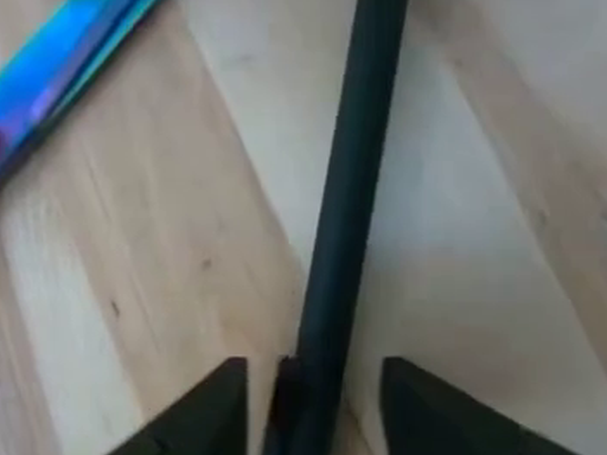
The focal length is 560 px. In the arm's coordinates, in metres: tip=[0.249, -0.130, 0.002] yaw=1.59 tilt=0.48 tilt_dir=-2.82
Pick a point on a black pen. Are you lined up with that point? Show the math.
Black pen: at (334, 262)
Spot straight below the gripper: (317, 381)
Error right in the image ≈ 0.004 m
Error up in the image ≈ 0.023 m
Image right, in the arm's axes = (cos(yaw), sin(yaw)) = (cos(1.59), sin(1.59)) = (-0.019, 1.000)
Image up, in the arm's axes = (-sin(yaw), cos(yaw)) = (-1.000, -0.019)
Move = error right × image right + error up × image up = 0.004 × (-0.019, 1.000) + 0.023 × (-1.000, -0.019) = (-0.023, 0.004) m
Target = tip + move = (0.249, -0.130) + (-0.023, 0.004) = (0.226, -0.126) m
Length of the move = √((-0.023)² + 0.004²) = 0.023 m
Lined up (within 0.02 m)? 0.023 ≥ 0.02, so no
